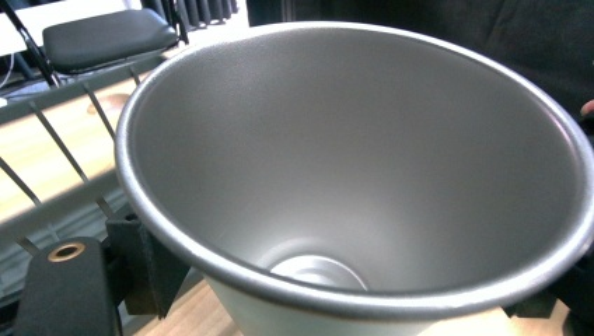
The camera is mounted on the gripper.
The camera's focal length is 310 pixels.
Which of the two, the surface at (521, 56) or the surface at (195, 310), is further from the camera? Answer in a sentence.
Of the surface at (521, 56) and the surface at (195, 310), the more remote from the camera is the surface at (521, 56).

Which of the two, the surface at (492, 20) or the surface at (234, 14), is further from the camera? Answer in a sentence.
Of the surface at (492, 20) and the surface at (234, 14), the more remote from the camera is the surface at (234, 14).

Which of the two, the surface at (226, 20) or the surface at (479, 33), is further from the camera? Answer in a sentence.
Of the surface at (226, 20) and the surface at (479, 33), the more remote from the camera is the surface at (226, 20).

